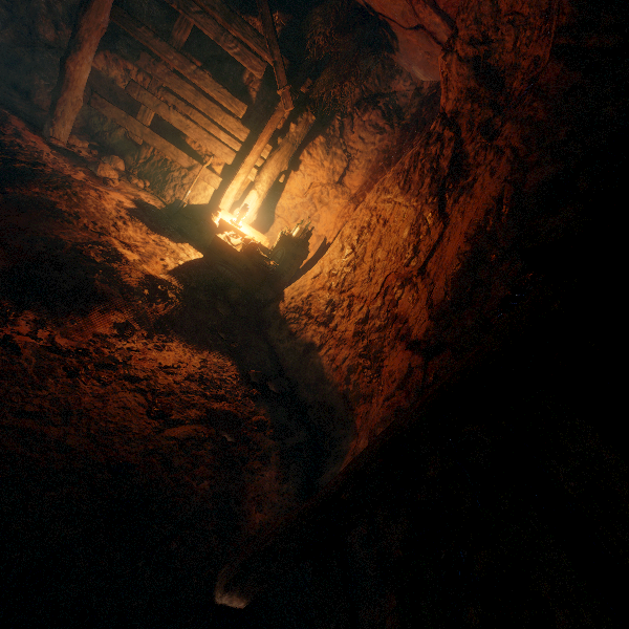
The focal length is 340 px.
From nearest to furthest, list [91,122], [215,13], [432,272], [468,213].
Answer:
1. [468,213]
2. [432,272]
3. [215,13]
4. [91,122]

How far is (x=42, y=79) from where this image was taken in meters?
6.01

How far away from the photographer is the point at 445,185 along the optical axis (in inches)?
127

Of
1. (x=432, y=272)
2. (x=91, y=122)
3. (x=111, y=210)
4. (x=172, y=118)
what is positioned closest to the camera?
(x=432, y=272)

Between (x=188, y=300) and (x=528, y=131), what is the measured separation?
3881mm

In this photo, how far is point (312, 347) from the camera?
14.5ft

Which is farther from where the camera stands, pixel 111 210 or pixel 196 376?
pixel 111 210

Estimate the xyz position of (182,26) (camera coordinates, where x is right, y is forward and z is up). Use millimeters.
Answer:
(-2134, 5279, 4660)

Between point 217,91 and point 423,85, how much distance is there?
12.1ft

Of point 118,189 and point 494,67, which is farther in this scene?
point 118,189

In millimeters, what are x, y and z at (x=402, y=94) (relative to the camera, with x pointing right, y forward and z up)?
(1670, 6373, 4202)

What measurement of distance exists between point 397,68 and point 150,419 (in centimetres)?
707

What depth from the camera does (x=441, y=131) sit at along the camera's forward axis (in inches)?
140

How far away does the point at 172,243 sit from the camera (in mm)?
5213

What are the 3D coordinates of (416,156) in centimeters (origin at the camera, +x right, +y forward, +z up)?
(118, 387, 183)

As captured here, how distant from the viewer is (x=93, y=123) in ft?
21.4

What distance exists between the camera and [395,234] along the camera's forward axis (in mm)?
3775

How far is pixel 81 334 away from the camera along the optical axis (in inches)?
124

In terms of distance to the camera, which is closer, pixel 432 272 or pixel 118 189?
pixel 432 272

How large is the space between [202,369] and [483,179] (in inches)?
131

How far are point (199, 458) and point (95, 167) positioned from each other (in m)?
5.43

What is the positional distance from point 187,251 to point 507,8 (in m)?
4.78

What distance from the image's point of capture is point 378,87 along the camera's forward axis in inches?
249
